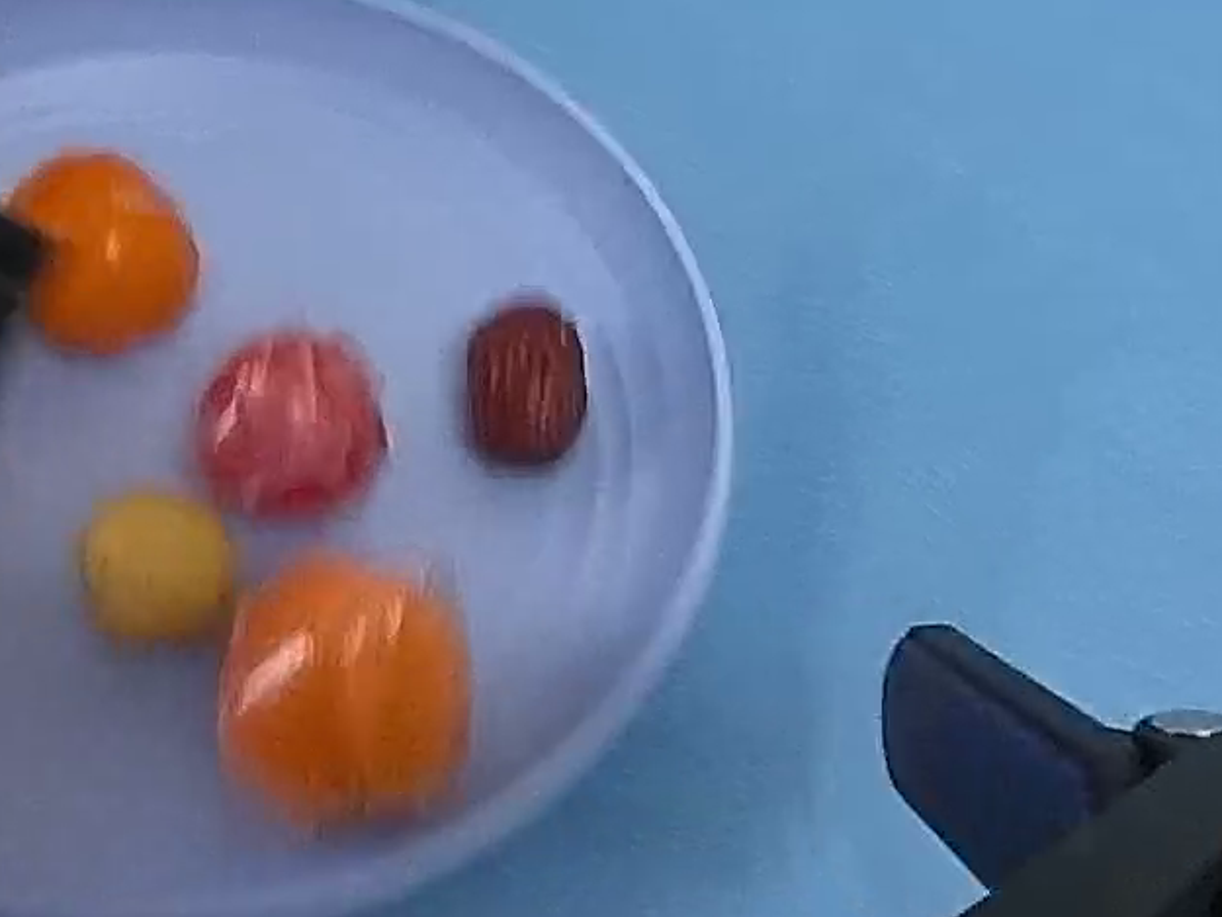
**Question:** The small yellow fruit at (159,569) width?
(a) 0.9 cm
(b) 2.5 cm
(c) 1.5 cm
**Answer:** (b) 2.5 cm

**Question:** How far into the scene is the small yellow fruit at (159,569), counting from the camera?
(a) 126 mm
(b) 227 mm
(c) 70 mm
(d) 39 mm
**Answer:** (b) 227 mm

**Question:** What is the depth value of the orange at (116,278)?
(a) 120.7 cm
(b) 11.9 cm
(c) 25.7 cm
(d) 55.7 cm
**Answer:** (c) 25.7 cm

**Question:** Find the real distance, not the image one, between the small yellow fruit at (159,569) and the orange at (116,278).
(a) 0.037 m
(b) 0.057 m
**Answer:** (b) 0.057 m

